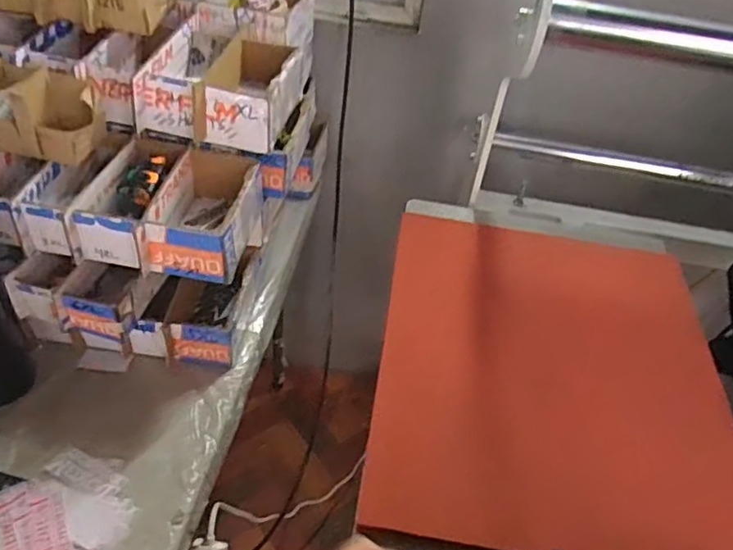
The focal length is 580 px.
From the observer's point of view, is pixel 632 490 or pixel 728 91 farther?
pixel 728 91

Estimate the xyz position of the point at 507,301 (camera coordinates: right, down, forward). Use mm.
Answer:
(178, 33, 730)

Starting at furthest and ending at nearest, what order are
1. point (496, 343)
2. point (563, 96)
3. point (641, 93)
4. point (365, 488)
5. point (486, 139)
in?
point (563, 96)
point (641, 93)
point (486, 139)
point (496, 343)
point (365, 488)

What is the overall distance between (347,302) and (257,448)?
53.3 cm

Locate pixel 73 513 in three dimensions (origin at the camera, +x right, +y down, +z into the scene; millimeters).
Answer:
(-318, 259, 638)

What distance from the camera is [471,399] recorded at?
2.124 ft

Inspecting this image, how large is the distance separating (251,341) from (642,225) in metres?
0.736

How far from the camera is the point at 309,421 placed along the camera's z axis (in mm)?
1521

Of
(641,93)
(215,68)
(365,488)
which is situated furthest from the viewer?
(641,93)

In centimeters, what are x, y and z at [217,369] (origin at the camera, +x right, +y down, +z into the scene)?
(-20.0, 12.7, 78.6)

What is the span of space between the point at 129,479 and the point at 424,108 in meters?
0.799

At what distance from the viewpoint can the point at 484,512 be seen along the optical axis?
57.5 centimetres

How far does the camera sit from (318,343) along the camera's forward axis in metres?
1.405

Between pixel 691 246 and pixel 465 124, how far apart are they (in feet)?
1.608

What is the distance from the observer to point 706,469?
596 millimetres

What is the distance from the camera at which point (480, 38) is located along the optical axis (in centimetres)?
99.6

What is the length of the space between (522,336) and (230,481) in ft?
3.263

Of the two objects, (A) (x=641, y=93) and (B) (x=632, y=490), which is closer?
(B) (x=632, y=490)

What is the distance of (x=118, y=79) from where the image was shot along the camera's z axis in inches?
28.20

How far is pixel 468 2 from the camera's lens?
0.961 m

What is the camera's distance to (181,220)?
74.9cm

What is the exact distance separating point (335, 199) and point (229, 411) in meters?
0.545

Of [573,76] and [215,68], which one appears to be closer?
[215,68]
